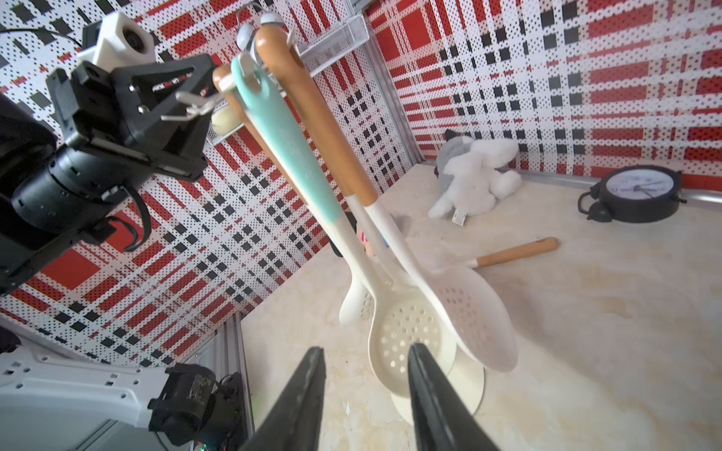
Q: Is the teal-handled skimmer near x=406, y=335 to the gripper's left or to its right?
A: Right.
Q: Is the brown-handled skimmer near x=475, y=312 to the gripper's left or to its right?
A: Right.
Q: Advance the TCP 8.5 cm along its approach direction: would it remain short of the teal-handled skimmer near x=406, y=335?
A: Yes.
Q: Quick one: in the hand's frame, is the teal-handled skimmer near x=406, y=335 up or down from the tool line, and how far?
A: Down: 13.4 cm.
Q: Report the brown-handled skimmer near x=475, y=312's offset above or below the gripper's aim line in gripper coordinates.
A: Down: 10.6 cm.
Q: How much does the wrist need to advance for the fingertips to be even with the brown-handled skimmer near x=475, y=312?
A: Approximately 13.3 cm.
